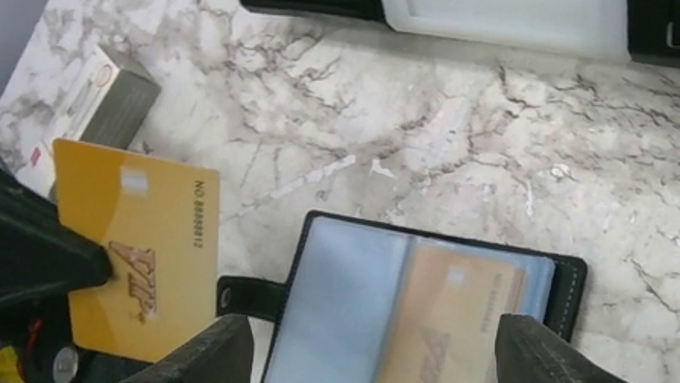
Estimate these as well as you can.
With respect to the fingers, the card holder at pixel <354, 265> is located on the left.
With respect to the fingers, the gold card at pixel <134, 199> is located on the left.
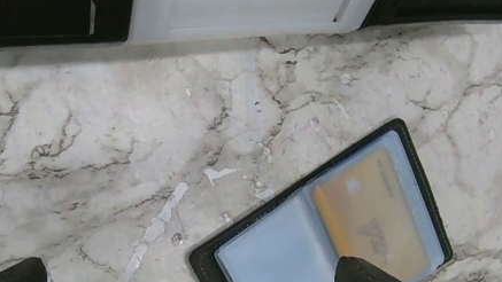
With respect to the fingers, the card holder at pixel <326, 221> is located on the right.
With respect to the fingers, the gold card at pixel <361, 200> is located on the right.
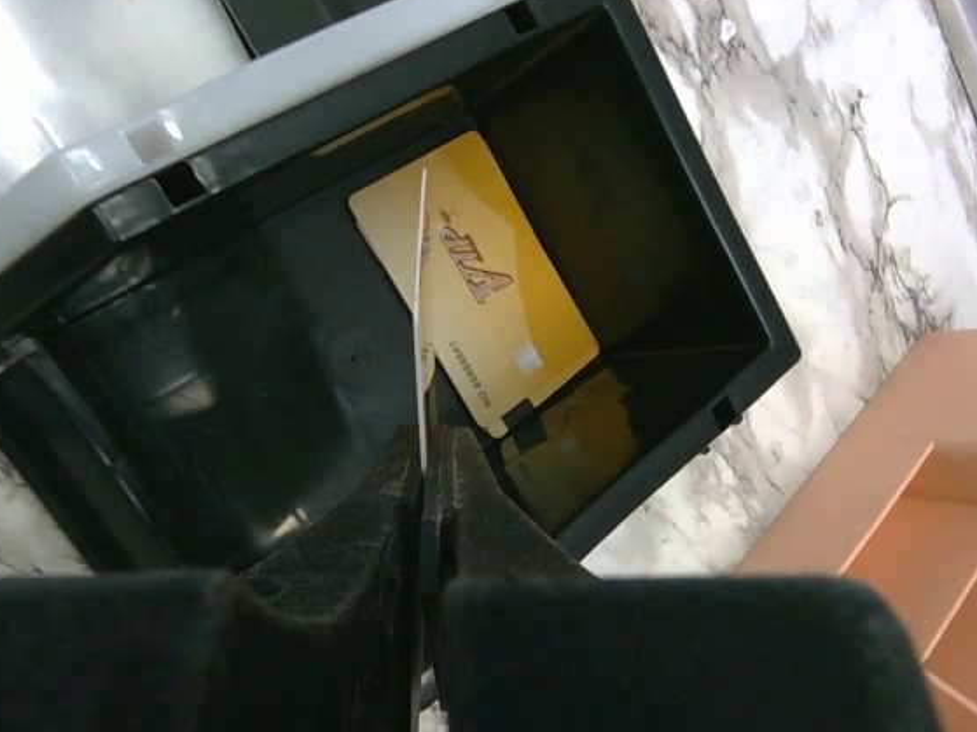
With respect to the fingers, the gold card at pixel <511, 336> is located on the right.
